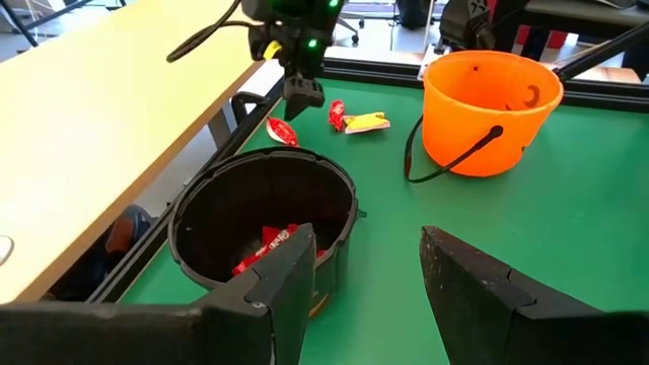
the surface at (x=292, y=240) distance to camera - 9.2 centimetres
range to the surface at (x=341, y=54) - 82.1 centimetres
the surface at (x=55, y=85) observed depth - 77.9 centimetres
